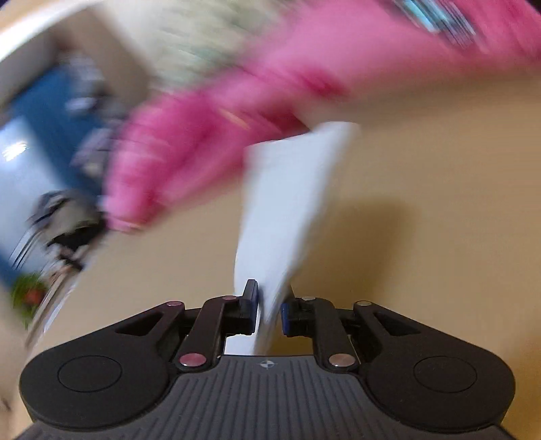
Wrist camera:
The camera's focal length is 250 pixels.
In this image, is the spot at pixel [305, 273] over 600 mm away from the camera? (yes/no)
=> no
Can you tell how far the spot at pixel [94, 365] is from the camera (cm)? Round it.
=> Roughly 5 cm from the viewpoint.
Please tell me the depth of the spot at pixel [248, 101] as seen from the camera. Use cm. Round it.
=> Around 56 cm.
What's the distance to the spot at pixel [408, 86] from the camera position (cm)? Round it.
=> 40 cm.
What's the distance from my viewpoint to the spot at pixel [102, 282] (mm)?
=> Somewhere near 699 mm.
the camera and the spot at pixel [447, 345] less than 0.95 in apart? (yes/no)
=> no
